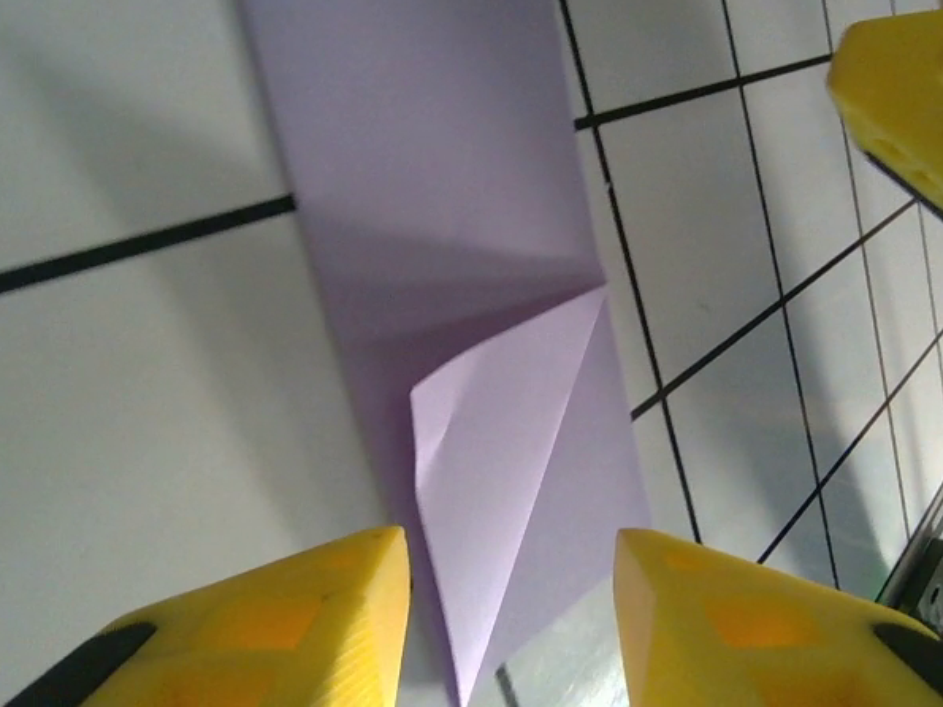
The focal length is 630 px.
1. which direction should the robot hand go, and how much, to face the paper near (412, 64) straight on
Left by 2 centimeters and up by 6 centimeters
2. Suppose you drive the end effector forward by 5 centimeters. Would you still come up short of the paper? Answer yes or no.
Yes
